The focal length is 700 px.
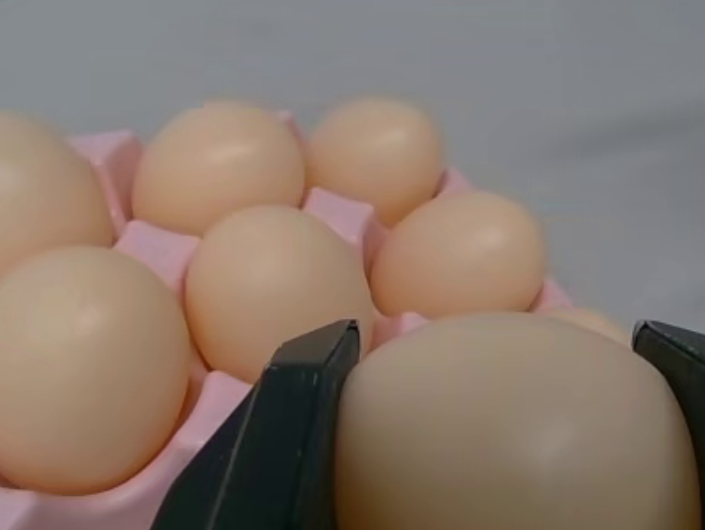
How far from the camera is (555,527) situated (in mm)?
70

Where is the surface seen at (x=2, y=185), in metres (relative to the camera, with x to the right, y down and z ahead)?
(-0.069, -0.015, 0.146)

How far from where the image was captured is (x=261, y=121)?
175 millimetres

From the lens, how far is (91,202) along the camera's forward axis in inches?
6.07

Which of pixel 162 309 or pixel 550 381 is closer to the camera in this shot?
pixel 550 381

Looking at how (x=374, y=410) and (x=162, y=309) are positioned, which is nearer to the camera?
(x=374, y=410)

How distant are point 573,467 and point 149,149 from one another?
135 mm

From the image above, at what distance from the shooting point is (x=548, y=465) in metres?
0.071

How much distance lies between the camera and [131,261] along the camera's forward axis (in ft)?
0.440

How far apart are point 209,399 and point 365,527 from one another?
0.058 metres

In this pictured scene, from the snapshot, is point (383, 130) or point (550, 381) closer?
point (550, 381)

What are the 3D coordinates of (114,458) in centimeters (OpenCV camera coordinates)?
(-3.9, 3.2, 11.9)

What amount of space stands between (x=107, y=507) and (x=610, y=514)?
8.4 centimetres

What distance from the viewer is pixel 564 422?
0.239ft

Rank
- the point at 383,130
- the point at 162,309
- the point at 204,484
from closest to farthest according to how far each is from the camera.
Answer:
the point at 204,484 → the point at 162,309 → the point at 383,130

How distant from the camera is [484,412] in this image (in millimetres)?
75

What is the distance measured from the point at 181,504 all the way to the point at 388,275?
0.350 ft

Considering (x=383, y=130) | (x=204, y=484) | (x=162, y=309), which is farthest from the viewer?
(x=383, y=130)

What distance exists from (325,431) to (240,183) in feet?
0.321

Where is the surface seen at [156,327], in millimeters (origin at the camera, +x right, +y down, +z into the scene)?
(-34, 11, 126)

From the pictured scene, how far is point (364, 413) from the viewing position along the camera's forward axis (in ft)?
0.263

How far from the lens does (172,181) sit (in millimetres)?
166

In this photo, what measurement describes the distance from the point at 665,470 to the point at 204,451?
0.050 meters
